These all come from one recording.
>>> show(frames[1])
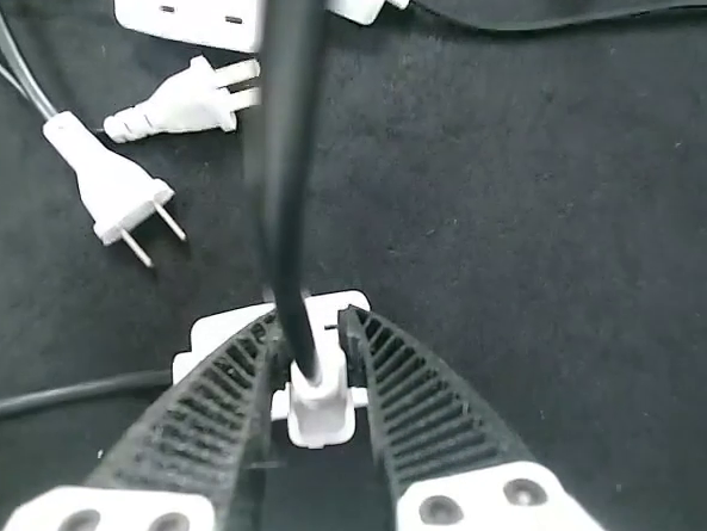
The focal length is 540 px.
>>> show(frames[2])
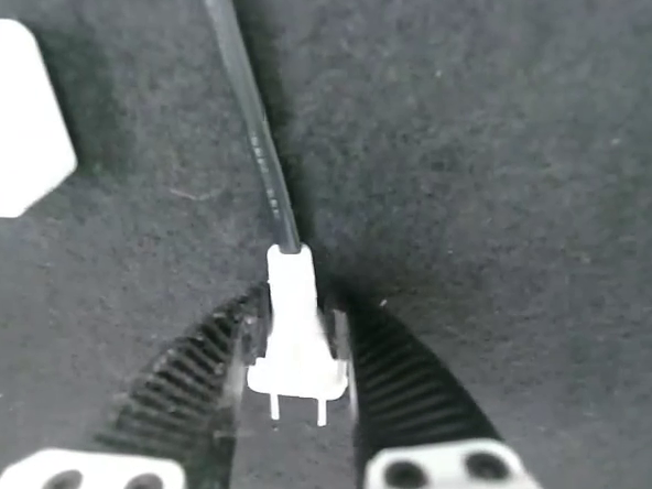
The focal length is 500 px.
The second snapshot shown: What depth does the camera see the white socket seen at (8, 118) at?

8.2 cm

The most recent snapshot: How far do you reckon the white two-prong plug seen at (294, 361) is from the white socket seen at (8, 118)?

7.3 cm

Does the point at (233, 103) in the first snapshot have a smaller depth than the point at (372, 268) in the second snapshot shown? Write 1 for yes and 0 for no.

0

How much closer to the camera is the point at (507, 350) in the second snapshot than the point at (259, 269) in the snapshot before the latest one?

4.4 cm

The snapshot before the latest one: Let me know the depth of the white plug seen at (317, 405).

11.7 cm

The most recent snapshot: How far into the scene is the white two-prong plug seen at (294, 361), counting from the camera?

11.4 cm

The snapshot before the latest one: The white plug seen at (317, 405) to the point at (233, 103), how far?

9.8 cm

